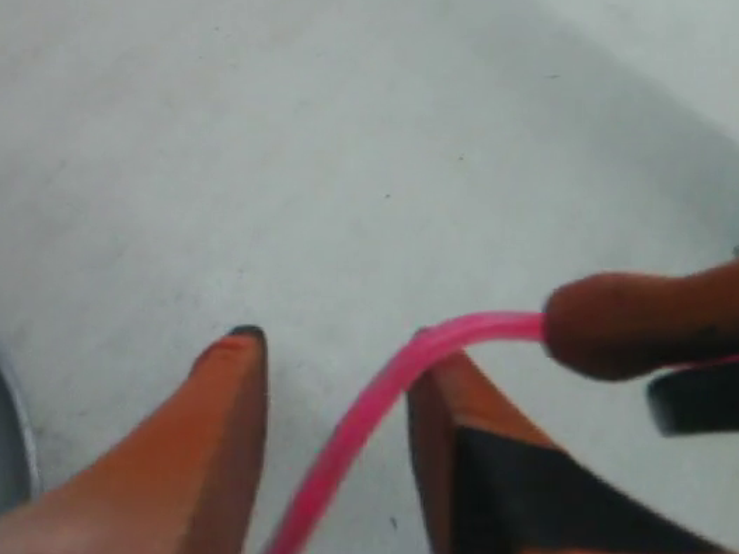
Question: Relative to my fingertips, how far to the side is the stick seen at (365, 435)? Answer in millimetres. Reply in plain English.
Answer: Close to 10 millimeters right.

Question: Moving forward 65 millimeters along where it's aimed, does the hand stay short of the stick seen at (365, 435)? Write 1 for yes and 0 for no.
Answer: 1

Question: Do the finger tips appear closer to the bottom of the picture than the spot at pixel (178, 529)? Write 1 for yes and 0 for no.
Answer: 0.

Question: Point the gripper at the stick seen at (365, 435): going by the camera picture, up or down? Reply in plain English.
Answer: Needs to go down.

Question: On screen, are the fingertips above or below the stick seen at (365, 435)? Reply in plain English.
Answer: In the image, the fingertips are above the stick seen at (365, 435).

